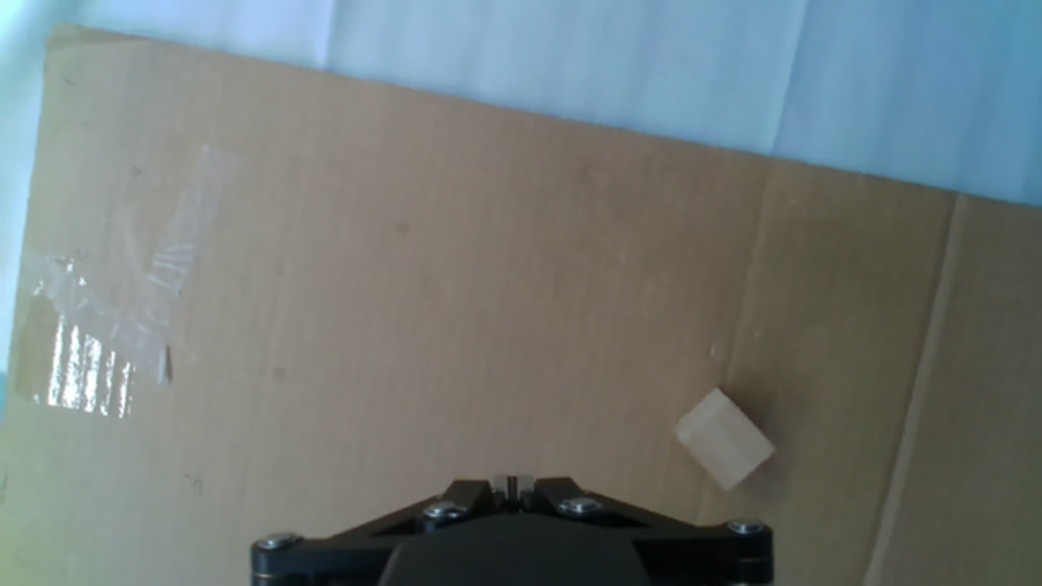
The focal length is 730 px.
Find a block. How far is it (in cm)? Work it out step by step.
Position in the image: (722, 438)
Edges: (694, 407), (751, 471)
Apparent size = sqrt((751 - 694)^2 + (471 - 407)^2) = 86 px
True size ≈ 3.7 cm
Distance = focal length * true size / apparent size = 730 * 3.7 / 86 = 31.4 cm
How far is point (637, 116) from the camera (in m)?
0.348
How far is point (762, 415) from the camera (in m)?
0.352
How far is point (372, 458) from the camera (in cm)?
36.2
